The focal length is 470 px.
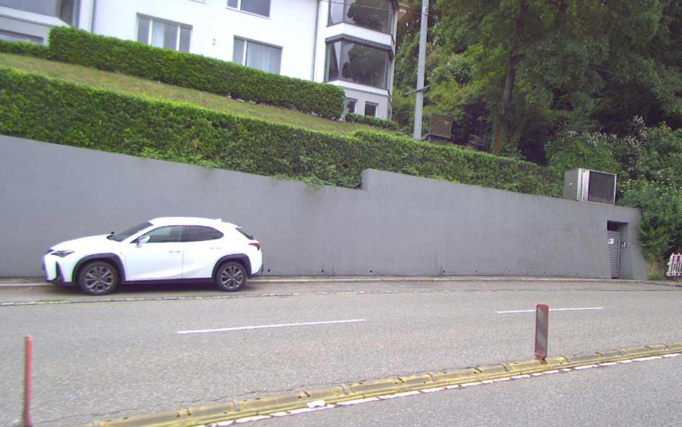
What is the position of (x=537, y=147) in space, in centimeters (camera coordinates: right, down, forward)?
(1180, -380, 2785)

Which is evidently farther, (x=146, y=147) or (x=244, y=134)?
(x=244, y=134)

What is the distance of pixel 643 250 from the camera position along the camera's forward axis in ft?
60.1

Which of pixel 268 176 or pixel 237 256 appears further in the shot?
pixel 268 176

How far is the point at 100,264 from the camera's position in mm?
9398

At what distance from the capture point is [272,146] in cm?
1433

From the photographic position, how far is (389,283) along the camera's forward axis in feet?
41.4

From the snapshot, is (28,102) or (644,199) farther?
(644,199)

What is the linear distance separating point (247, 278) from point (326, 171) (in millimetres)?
4568

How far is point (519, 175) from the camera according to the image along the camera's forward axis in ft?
59.3

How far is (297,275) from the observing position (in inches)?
506

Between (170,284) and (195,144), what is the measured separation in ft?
15.5

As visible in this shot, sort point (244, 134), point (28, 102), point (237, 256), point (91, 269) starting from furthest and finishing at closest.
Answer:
point (244, 134) → point (28, 102) → point (237, 256) → point (91, 269)

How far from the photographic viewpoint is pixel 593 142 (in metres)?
21.7

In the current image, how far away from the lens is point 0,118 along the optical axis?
11389 mm

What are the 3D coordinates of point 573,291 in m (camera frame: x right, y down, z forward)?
(6.44, 2.08, 12.58)

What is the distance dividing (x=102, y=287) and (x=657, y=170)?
21532mm

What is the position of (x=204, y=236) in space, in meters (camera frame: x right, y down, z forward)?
(-2.99, 0.50, 10.34)

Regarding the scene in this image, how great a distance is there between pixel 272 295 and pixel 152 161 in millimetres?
5090

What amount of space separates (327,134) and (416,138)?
3.43 meters

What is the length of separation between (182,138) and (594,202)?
50.6ft

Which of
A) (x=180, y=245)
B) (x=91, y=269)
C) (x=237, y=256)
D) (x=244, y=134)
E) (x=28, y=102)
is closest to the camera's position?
(x=91, y=269)

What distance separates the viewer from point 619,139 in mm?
23195
